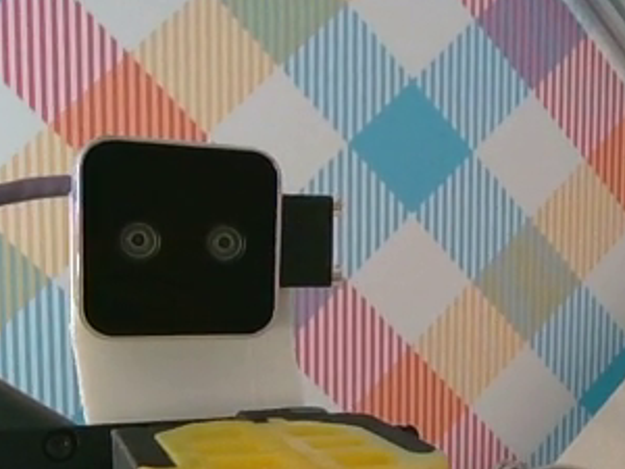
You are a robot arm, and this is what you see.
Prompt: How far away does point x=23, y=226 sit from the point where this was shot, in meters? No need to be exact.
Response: About 0.70 meters.

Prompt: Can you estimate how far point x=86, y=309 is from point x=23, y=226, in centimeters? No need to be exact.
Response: 56 centimeters or so.

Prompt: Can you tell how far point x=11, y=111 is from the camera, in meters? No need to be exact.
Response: That's 0.70 meters.

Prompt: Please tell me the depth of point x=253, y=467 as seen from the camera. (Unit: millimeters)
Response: Roughly 123 millimeters.

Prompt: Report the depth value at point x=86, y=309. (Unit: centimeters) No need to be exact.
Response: 17 centimeters.

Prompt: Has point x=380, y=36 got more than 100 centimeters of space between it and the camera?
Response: no

